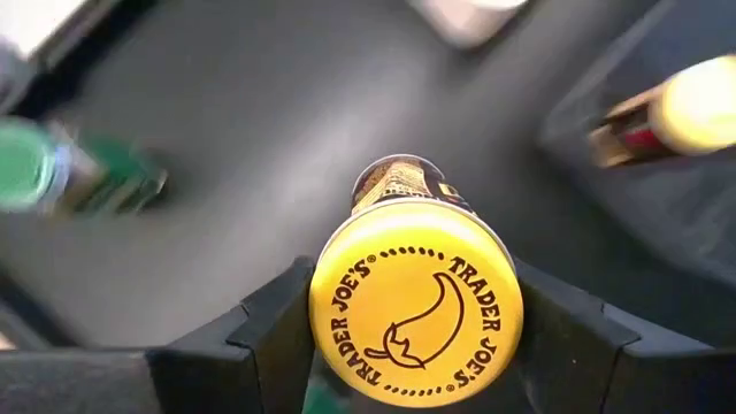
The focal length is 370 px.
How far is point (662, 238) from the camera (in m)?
0.324
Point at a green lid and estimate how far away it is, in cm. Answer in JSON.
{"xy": [27, 148], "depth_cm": 19.9}
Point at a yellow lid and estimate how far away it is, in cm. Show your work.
Pixel: (694, 110)
Edges: (692, 67), (692, 154)
Apparent span = 154 − 67 = 87 px
Physical span ≈ 5.0 cm
Distance from the camera = focal length × physical span / apparent span = 370 × 5.0 / 87 = 21.3 cm
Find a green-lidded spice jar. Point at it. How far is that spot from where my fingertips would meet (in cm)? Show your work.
Where the fingertips would meet: pixel (406, 275), depth ≈ 11.0 cm
Green-lidded spice jar: pixel (83, 174), depth ≈ 21.9 cm
Forward = object depth − fingertip depth = 21.9 − 11.0 = 10.9 cm
Right of the fingertips ≈ -18.1 cm
Down from the fingertips ≈ -4.1 cm
Total distance = √(forward² + right² + down²) = √(10.9² + (-18.1)² + (-4.1)²) = 21.5 cm
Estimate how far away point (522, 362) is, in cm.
8.8
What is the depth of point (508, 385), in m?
0.315
